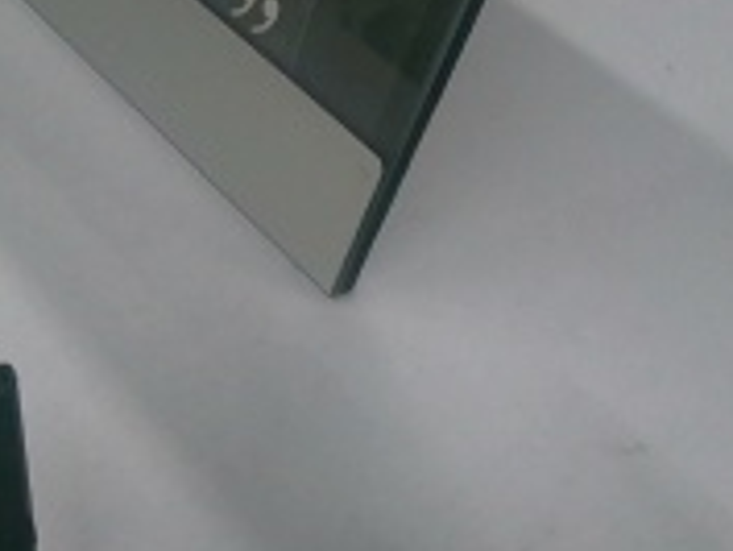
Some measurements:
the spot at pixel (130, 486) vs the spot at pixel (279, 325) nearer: spot at pixel (130, 486)
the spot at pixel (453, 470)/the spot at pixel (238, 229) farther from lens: spot at pixel (238, 229)
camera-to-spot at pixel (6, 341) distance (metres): 0.14
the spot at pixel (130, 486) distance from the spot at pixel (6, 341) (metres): 0.03
